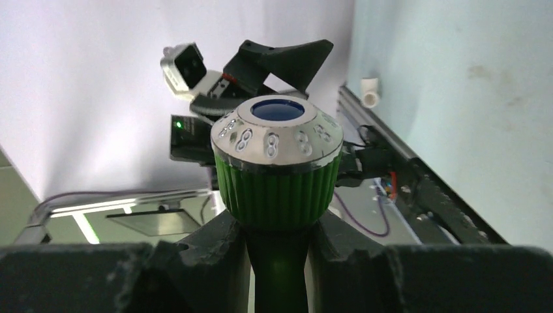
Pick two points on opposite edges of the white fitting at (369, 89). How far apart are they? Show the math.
Actual size ≈ 6.2 cm
Opposite edges: (369, 79), (370, 108)
Size in the image = √((370 − 369)² + (108 − 79)²) = 29 px
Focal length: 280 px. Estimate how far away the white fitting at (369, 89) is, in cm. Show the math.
Depth = focal length × actual size ÷ size in the image = 280 × 6.2 ÷ 29 = 59.9 cm
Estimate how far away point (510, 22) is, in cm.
29.6
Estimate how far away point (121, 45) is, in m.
0.651
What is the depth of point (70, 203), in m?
0.854
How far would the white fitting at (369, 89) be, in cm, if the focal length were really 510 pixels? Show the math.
Depth = focal length × actual size ÷ size in the image = 510 × 6.2 ÷ 29 = 109.0 cm
